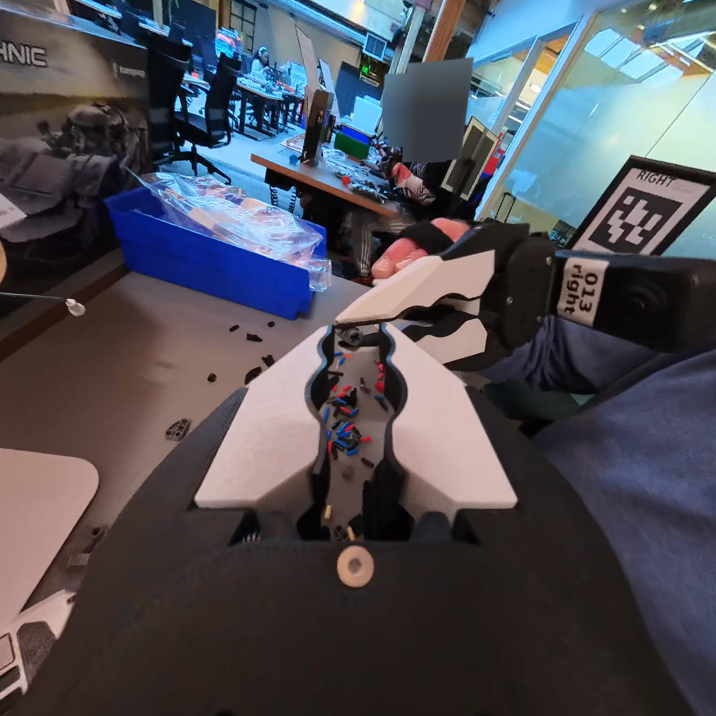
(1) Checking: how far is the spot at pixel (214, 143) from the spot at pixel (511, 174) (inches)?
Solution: 131.2 inches or so.
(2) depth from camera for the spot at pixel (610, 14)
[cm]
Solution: The depth is 271.3 centimeters.
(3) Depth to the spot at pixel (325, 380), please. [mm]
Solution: Its depth is about 105 millimeters.
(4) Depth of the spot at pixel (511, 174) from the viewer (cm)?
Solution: 368.4 centimeters, roughly.
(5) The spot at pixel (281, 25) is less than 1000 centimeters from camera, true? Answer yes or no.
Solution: yes
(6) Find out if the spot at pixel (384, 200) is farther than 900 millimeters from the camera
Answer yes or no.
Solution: yes
